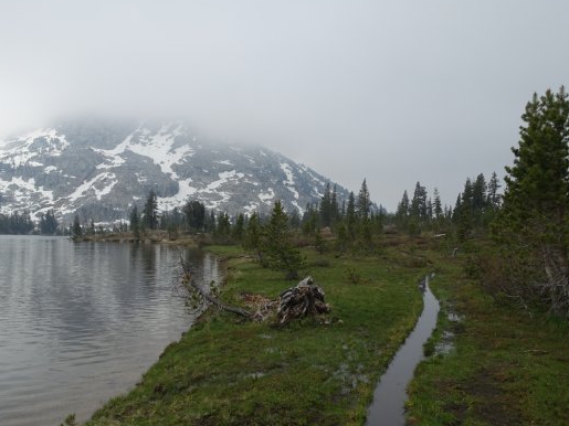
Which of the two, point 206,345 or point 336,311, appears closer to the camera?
point 206,345

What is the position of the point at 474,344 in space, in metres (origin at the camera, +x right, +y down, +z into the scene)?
(10.81, 7.54, 21.89)

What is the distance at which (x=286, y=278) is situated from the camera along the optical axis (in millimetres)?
49170

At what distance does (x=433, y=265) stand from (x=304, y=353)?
52913mm

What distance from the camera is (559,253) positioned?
82.9ft

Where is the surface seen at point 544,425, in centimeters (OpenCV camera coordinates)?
(839, 689, 1239)

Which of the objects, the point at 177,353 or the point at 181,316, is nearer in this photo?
the point at 177,353

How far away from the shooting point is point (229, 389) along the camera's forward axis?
52.4ft

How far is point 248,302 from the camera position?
34.2 m

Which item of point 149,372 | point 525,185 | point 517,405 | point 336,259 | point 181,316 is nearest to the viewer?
point 517,405

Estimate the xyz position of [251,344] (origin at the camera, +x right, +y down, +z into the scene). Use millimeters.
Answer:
(-1953, 7768, 22420)

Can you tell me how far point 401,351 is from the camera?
2132cm

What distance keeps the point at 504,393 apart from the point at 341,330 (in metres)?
11.3

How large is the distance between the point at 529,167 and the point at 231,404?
82.6 ft

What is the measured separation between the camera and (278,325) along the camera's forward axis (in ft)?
85.7

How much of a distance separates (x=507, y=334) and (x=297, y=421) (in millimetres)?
17139

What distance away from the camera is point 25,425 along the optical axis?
14.8 m

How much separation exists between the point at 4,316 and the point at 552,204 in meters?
44.7

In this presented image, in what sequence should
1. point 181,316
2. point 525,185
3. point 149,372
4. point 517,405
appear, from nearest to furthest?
1. point 517,405
2. point 149,372
3. point 525,185
4. point 181,316

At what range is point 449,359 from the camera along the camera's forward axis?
63.6 ft

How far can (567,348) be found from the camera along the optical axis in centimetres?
2036

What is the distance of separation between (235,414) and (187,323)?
767 inches

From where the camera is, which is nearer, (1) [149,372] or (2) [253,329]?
(1) [149,372]
